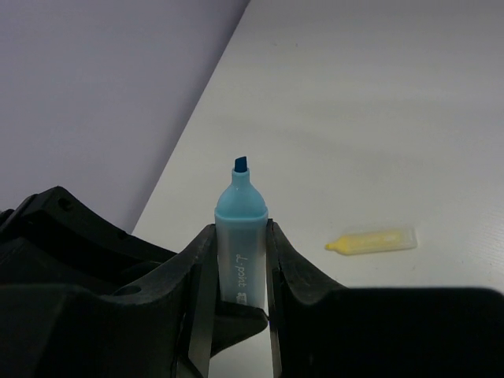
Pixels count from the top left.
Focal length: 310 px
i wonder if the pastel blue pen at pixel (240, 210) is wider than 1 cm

yes

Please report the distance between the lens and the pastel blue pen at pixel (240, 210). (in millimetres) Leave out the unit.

130

